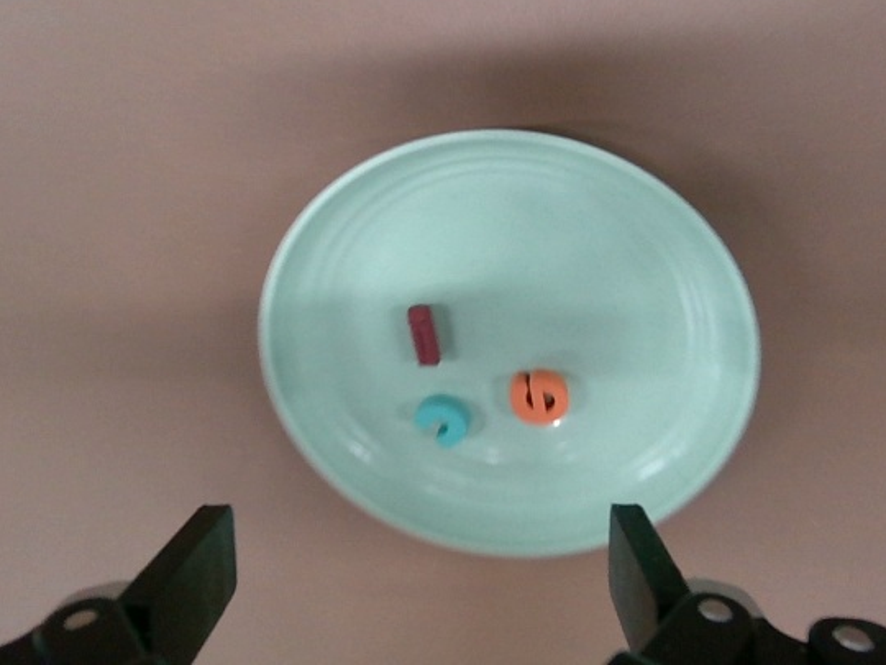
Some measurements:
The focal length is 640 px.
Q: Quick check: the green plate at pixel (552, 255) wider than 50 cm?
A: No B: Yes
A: A
